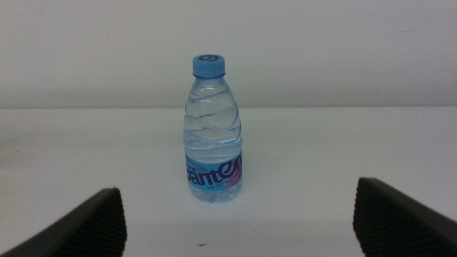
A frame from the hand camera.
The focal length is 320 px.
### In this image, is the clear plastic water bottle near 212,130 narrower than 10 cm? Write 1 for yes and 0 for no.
1

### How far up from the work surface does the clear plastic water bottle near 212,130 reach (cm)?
Its top is 16.6 cm up.

